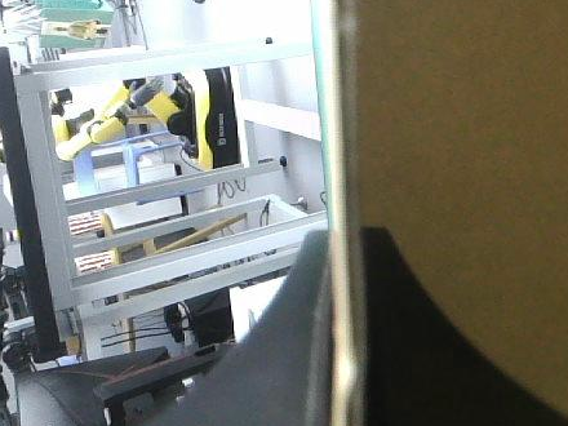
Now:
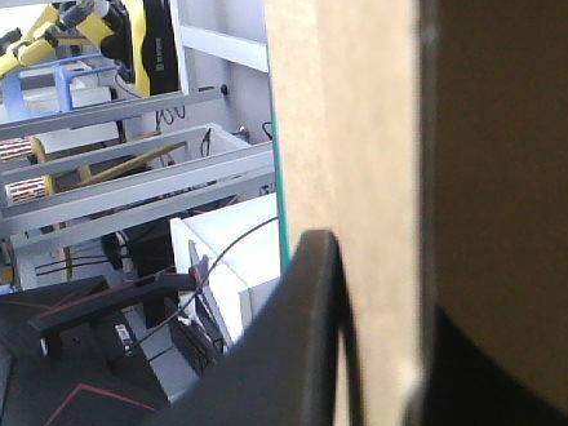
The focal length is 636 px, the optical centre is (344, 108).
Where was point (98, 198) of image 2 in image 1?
[161, 268]
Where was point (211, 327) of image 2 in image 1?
hidden
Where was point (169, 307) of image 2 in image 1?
hidden
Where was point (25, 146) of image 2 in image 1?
[94, 221]
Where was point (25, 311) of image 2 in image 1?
[90, 381]
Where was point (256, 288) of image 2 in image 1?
hidden
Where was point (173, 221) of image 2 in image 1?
[233, 290]
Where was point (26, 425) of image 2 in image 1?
out of view
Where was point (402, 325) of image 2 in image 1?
moved
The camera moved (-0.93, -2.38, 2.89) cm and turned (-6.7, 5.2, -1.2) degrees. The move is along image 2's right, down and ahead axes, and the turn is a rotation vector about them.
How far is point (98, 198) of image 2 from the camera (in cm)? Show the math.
Match in image 1: (161, 268)
Lens distortion: small
Corrected for the turn = (161, 268) rotated by (6.7, -5.2, 1.2) degrees = (99, 190)
Disparity in y = 190 − 198 = -8 px, too small to triangulate
Depth by eye ≈ 201.0 cm
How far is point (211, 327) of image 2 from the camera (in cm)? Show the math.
Match in image 1: hidden, so can't triangulate
Depth by eye ≈ 166.0 cm
